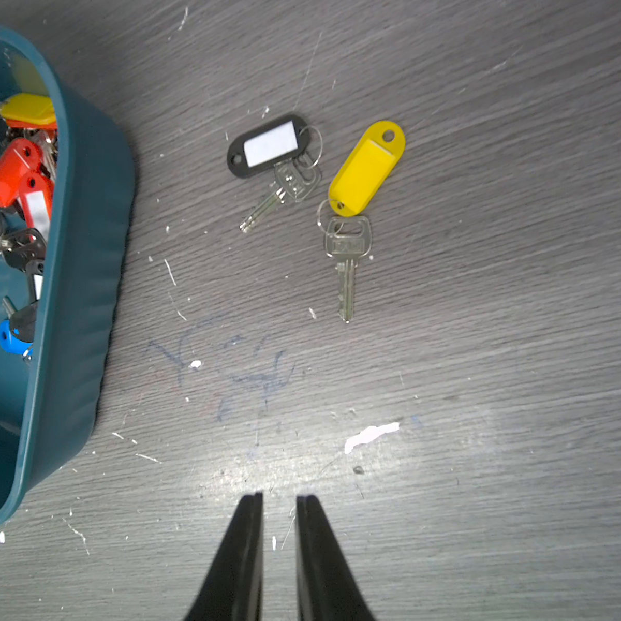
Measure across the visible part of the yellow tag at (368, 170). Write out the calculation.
Actual span ≈ 2.2 cm
Opposite edges: (349, 156), (383, 180)
Span in pixels = √((383 − 349)² + (180 − 156)²) = 42 px
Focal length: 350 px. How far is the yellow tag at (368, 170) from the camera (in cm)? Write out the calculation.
Distance from the camera = focal length × actual span / span in pixels = 350 × 2.2 / 42 = 18.3 cm
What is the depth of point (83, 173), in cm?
16.6
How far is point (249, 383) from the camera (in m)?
0.215
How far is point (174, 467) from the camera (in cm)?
23.7
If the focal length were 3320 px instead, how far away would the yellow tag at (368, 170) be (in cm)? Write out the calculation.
Distance from the camera = focal length × actual span / span in pixels = 3320 × 2.2 / 42 = 173.9 cm
